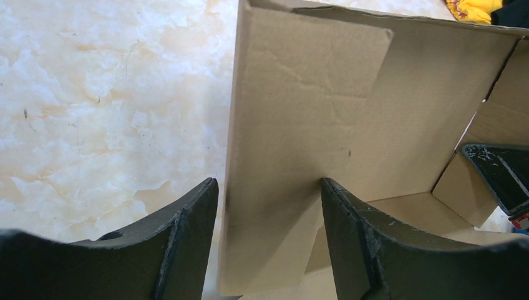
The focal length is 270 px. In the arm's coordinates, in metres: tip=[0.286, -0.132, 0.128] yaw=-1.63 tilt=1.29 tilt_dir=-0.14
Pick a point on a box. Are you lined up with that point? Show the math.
Box: at (364, 85)
Spot straight below the gripper: (268, 185)
Offset right in the picture ≈ 0.033 m
Offset up in the picture ≈ 0.037 m
Picture right, in the arm's axes = (cos(yaw), sin(yaw)) = (cos(-1.63), sin(-1.63)) = (-0.059, -0.998)
Picture up, in the arm's axes = (-sin(yaw), cos(yaw)) = (0.998, -0.059)
Move = offset right * picture right + offset up * picture up = 0.033 * (-0.059, -0.998) + 0.037 * (0.998, -0.059) = (0.035, -0.035) m
Target = tip + move = (0.286, -0.132) + (0.035, -0.035) = (0.321, -0.167) m
Length of the move = sqrt(0.035^2 + (-0.035)^2) = 0.049 m
Lined up (within 0.02 m)? 0.049 >= 0.02, so no
